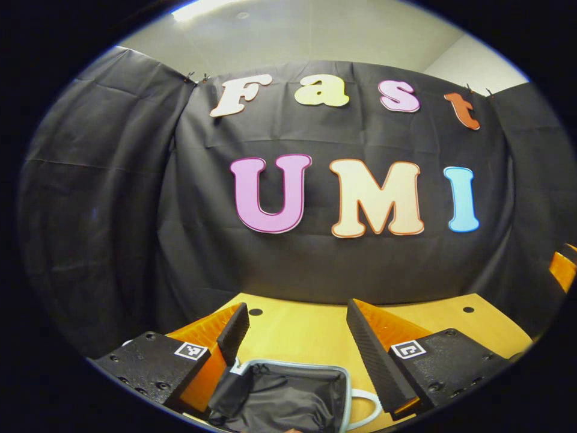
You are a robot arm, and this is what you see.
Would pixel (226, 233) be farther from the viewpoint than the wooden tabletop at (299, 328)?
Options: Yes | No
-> Yes
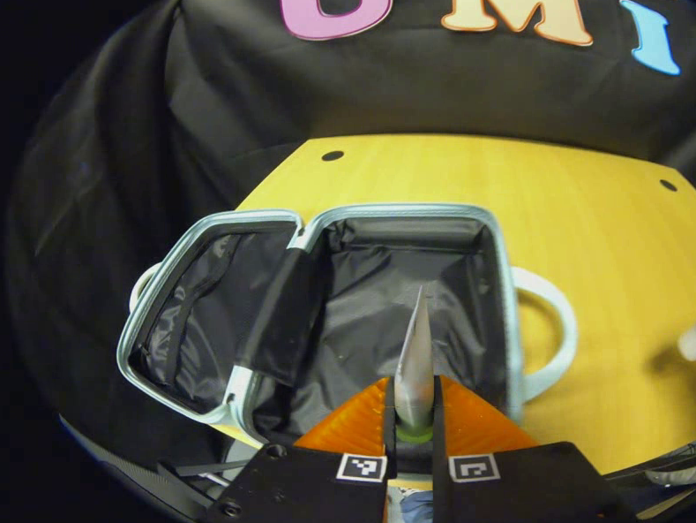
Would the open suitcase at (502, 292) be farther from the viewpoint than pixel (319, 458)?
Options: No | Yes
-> Yes
